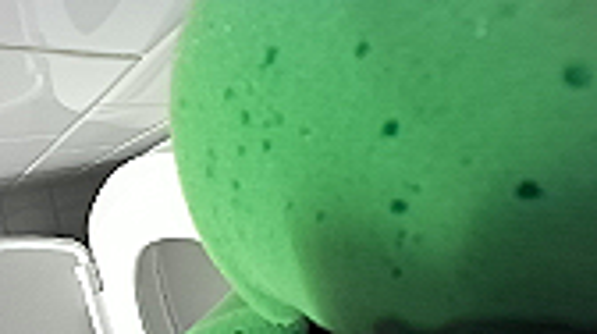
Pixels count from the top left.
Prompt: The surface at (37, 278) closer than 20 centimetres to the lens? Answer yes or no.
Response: No

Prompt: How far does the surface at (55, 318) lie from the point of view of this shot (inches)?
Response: About 18 inches

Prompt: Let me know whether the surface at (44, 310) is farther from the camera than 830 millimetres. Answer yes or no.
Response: No

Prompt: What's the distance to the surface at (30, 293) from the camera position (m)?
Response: About 0.46 metres

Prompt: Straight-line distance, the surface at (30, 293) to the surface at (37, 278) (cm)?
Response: About 2 centimetres

